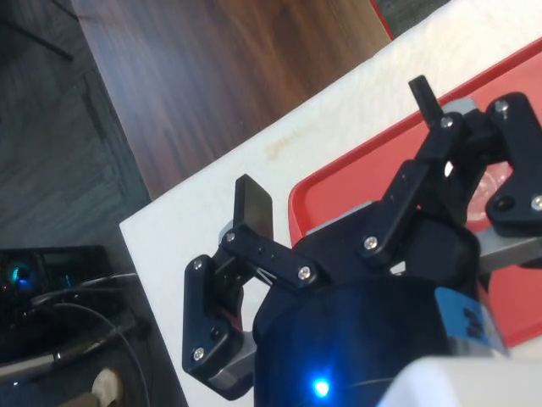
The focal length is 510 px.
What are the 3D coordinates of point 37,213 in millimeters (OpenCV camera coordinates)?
(-871, 1, 1925)

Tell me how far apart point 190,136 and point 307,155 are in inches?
7.69

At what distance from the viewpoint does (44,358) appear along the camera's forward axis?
5.268ft

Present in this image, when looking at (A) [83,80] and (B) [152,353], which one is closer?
(B) [152,353]

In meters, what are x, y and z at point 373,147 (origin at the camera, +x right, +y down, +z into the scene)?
(0.116, -0.075, 0.590)

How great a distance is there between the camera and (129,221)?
2.433 feet

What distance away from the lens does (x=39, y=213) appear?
1.920 metres

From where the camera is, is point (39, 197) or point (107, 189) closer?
point (107, 189)

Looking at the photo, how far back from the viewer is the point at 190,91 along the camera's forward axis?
0.737 metres

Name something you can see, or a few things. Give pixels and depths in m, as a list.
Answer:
- floor [93, 127]: 1.824 m

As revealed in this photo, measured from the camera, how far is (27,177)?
76.94 inches

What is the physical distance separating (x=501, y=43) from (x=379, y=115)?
0.143m

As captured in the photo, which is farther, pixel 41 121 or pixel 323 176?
pixel 41 121

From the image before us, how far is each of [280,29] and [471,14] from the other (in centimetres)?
23.8

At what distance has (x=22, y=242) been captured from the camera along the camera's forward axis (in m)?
1.950

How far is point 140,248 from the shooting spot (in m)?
0.733

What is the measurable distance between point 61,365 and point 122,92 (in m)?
1.190

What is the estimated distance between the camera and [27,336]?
1479mm
